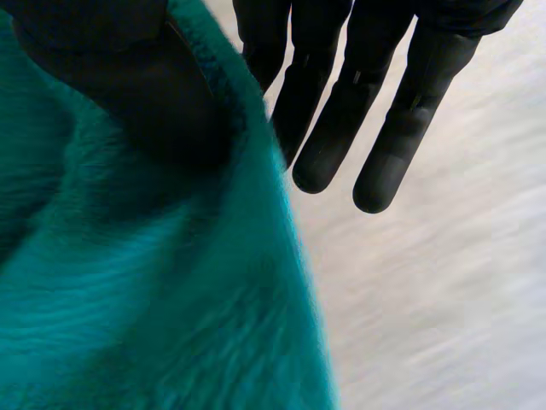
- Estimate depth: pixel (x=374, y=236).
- 22.3 in or so.
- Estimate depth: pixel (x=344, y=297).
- 22.4 in or so.
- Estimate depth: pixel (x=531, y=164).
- 23.0 in or so.
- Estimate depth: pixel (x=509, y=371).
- 24.0 in or so.
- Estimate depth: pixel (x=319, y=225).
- 21.9 in or so.
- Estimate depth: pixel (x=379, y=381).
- 23.1 in or so.
